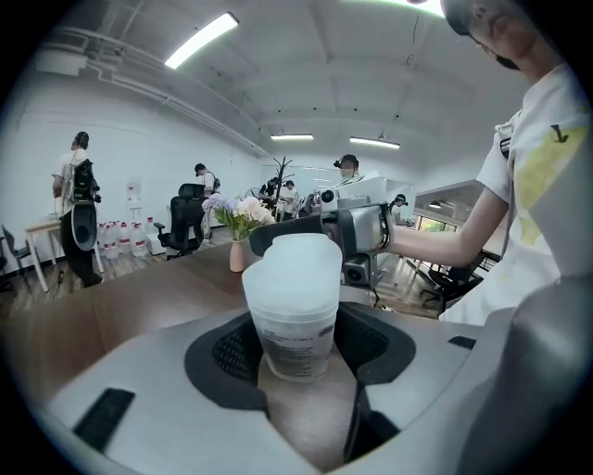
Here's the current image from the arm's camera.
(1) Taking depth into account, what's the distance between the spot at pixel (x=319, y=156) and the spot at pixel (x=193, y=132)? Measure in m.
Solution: 3.69 meters
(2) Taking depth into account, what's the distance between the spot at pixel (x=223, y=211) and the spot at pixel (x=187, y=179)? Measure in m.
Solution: 3.26 meters
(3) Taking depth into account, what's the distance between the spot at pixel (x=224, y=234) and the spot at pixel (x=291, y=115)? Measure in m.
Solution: 3.87 meters
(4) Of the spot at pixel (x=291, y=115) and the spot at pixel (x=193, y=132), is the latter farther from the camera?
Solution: Nope
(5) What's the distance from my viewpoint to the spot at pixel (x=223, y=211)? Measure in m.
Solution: 0.44 meters
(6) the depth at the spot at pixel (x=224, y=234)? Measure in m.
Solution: 3.44 meters
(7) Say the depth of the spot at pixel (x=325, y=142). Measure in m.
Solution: 4.11 meters
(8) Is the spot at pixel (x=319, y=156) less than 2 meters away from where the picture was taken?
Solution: Nope
